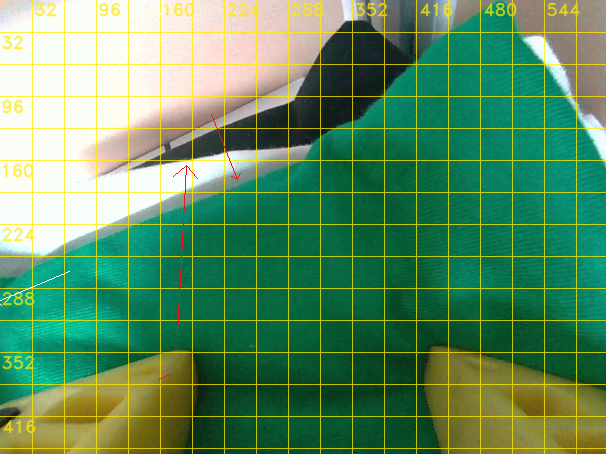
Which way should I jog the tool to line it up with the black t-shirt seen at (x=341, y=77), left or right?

Right.

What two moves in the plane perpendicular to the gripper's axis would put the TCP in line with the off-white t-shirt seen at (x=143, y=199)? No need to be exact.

5 centimeters left, 3 centimeters up.

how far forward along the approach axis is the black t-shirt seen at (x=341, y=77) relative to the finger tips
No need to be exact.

7 centimeters.

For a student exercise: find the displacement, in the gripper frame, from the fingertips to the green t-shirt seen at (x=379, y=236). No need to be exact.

2 centimeters right, 3 centimeters up, 1 centimeter forward.

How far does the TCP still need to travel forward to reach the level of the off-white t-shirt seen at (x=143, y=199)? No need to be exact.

3 centimeters.

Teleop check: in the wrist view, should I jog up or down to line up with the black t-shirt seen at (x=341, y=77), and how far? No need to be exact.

6 centimeters up.

